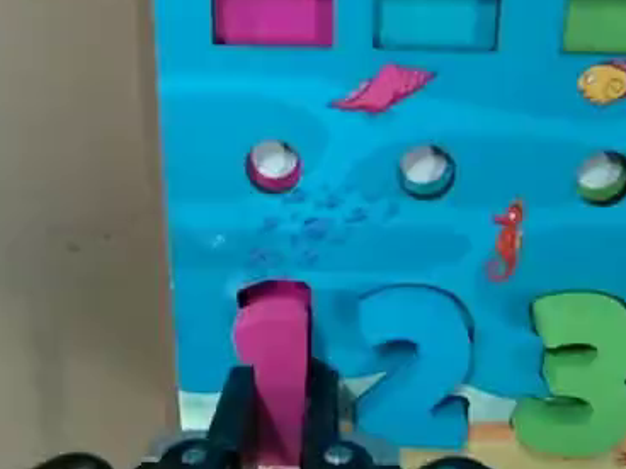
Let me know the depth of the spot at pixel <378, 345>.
153mm.

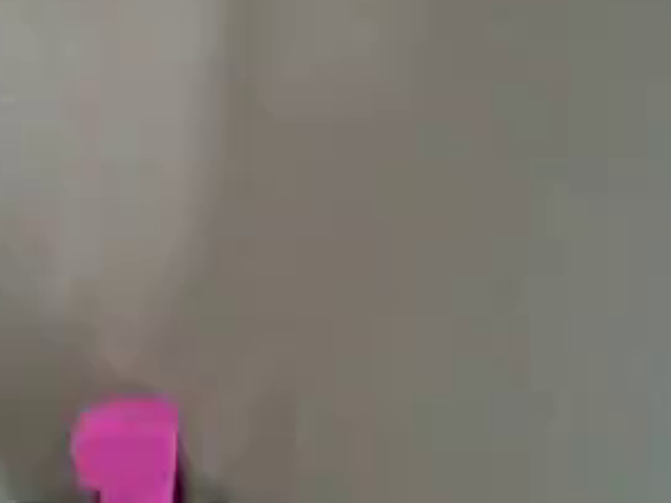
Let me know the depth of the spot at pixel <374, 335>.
156mm.

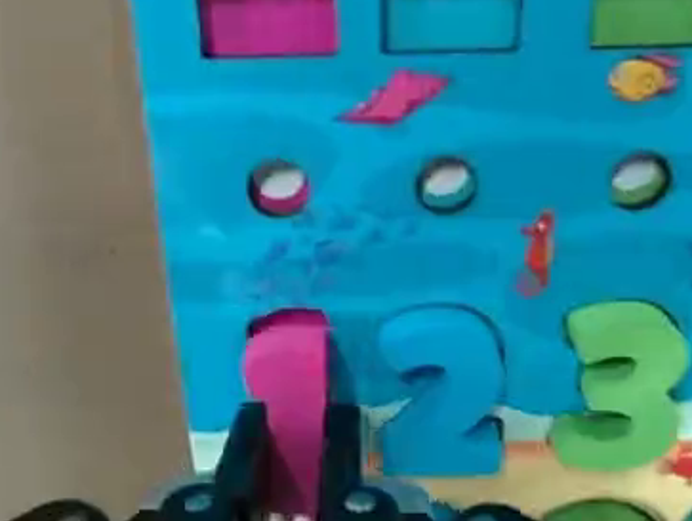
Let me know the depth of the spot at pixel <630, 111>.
136mm.

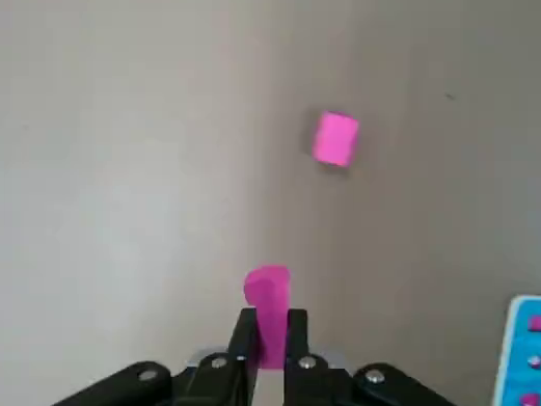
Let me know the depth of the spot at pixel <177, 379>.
112mm.

